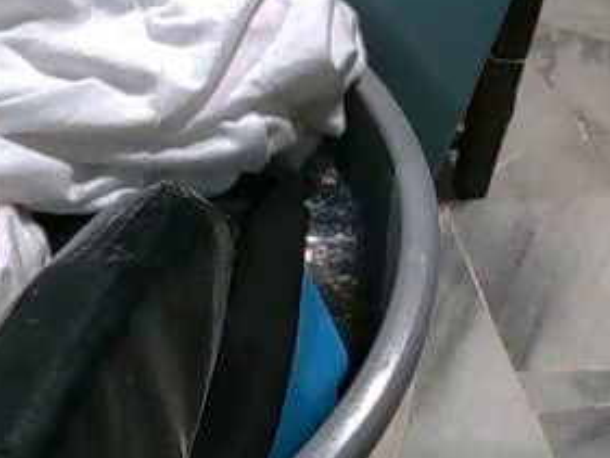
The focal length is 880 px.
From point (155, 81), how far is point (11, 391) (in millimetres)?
263

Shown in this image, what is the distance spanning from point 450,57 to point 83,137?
21.5cm

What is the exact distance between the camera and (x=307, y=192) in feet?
1.25

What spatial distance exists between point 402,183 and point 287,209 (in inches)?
1.91

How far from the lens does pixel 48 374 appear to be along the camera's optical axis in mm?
66

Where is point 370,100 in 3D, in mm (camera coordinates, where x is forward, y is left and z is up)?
(368, -28, 54)

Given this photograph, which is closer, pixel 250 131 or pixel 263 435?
pixel 263 435

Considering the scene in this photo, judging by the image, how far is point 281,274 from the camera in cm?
31.1

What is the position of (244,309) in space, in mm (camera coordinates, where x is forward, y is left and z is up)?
(294, 19, -27)

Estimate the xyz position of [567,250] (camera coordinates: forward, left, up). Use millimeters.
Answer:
(1091, -341, -28)

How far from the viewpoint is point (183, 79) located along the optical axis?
1.048ft

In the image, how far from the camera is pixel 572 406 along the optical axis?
949 millimetres

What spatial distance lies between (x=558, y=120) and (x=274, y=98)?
1007 mm

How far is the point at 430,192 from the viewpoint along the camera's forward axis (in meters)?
0.35

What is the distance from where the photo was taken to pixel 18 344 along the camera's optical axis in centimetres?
7.0

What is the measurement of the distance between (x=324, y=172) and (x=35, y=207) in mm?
128

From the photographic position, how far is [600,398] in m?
0.96

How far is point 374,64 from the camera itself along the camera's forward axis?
460 millimetres

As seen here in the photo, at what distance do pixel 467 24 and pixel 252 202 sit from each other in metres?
0.17
